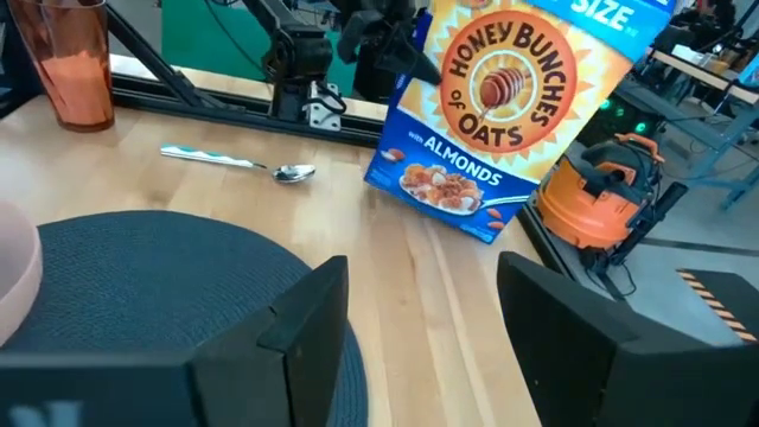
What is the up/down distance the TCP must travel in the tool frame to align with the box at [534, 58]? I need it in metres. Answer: Up 0.061 m
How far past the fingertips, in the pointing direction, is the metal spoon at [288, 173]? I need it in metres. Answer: Around 0.407 m
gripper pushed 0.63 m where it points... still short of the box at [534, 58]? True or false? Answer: False
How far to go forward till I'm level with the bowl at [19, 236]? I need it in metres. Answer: Around 0.174 m
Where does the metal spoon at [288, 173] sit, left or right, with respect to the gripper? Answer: Left
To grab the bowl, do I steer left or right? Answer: Left
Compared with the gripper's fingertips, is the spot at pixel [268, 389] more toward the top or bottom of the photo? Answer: Bottom
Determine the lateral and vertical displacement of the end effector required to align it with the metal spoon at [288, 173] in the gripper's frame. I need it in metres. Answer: Left 0.130 m / down 0.082 m
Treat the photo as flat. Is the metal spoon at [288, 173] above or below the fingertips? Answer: Above
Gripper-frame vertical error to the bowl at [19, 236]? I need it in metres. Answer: Down 0.068 m
